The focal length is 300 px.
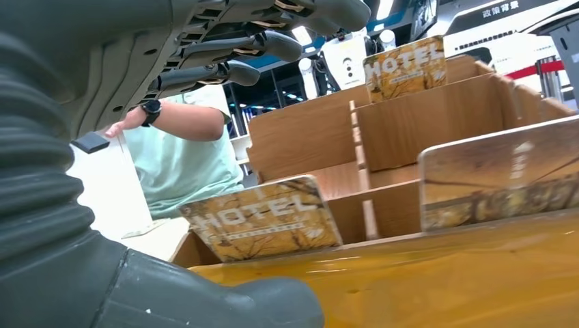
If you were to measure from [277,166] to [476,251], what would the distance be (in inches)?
7.76

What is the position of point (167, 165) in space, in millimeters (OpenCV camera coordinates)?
(-397, -7, 961)

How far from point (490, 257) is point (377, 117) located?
139mm

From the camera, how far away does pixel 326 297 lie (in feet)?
0.385

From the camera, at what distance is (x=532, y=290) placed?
99 millimetres

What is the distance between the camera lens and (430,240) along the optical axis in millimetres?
106

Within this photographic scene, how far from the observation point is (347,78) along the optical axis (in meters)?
2.239

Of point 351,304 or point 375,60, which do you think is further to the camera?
point 375,60

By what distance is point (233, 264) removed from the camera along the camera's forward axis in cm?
13.0

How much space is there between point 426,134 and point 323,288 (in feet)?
0.497

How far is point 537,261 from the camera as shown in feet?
0.320

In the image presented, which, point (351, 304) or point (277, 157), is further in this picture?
point (277, 157)

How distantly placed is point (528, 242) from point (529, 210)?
11mm

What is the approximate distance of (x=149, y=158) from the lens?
3.184ft

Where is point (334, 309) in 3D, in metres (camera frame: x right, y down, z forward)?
(0.018, 0.057, 0.118)

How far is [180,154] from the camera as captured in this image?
0.959 metres

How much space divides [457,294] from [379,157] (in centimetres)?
13.4

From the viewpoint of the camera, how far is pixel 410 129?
0.219 meters

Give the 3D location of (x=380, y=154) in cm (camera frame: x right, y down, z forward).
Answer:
(7.0, -1.0, 22.7)

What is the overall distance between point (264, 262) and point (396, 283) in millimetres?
53

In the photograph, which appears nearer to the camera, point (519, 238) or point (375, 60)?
point (519, 238)
